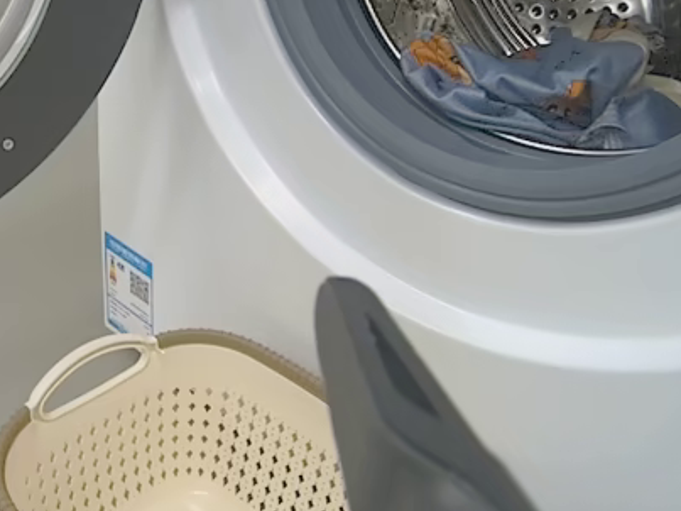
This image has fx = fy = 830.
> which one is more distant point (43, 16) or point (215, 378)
Point (215, 378)
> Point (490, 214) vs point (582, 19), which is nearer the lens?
Point (490, 214)
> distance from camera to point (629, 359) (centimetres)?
Around 45.2 centimetres
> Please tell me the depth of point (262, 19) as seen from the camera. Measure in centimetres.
Around 50.9 centimetres
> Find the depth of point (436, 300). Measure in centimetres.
Around 51.8 centimetres
